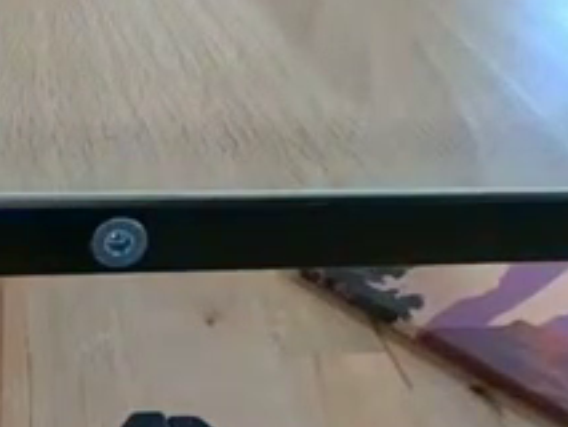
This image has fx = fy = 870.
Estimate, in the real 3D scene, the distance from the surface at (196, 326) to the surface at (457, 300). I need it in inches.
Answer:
roughly 4.3 inches
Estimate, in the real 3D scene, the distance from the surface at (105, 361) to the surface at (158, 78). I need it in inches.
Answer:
roughly 6.9 inches
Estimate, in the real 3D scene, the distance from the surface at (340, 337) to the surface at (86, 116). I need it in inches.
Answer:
roughly 8.8 inches
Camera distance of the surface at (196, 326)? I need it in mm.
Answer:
Estimated at 344 millimeters.
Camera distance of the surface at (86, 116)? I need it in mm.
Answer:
It's 144 millimeters away.
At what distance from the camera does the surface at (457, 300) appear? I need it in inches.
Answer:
14.8 inches from the camera.
